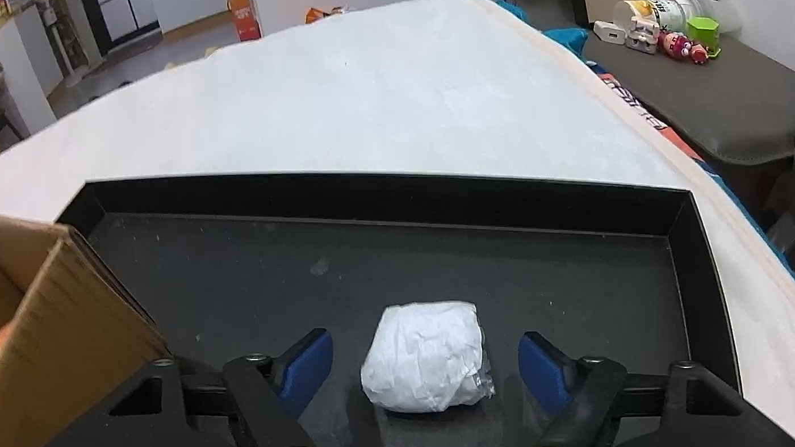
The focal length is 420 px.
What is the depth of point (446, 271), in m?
0.196
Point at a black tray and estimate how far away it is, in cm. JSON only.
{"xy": [691, 223], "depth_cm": 16.8}
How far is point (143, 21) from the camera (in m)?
2.197
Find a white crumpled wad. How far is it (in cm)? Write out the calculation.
Location: (426, 363)
Endpoints: (360, 368), (484, 347)
Apparent size = √((484 − 360)² + (368 − 347)²) = 126 px
Real size ≈ 4.5 cm
Distance = focal length × real size / apparent size = 420 × 4.5 / 126 = 15.0 cm
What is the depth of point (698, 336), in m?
0.149
